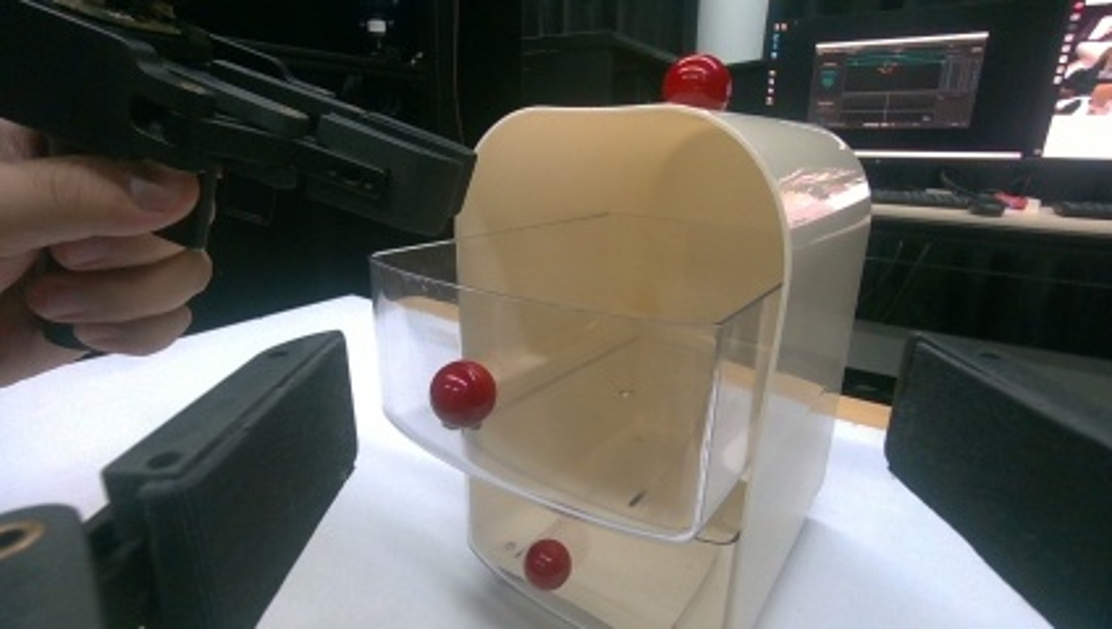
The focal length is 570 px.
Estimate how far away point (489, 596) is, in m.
0.263
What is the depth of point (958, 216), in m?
1.147
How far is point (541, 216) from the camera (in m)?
0.265
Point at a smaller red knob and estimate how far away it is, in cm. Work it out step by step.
Position in the image: (546, 562)
Endpoints: (525, 564), (570, 564)
Size in pixels = 570 - 525 = 45 px
Real size: about 1.6 cm
Depth = focal length * real size / size in pixels = 570 * 1.6 / 45 = 20.3 cm
